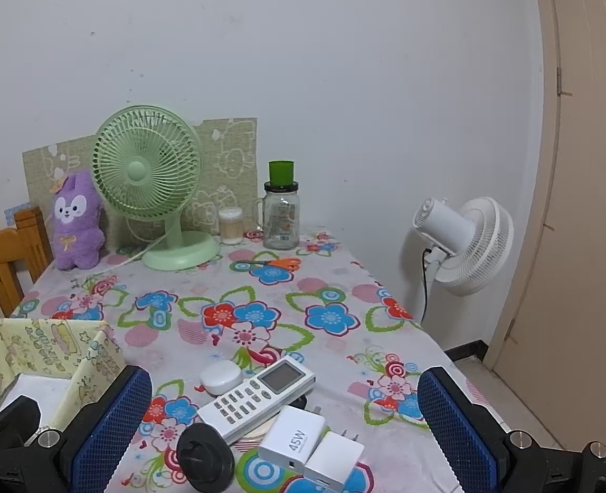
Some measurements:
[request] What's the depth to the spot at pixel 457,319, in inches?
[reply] around 47.1 inches
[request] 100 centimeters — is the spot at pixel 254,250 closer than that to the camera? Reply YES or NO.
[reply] YES
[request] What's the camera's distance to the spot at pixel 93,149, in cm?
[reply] around 47.9 centimeters
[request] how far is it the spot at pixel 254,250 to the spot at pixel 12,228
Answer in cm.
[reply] around 64.5 centimeters
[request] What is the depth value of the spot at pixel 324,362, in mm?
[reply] around 386 millimeters
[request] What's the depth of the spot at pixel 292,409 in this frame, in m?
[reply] around 0.286 meters
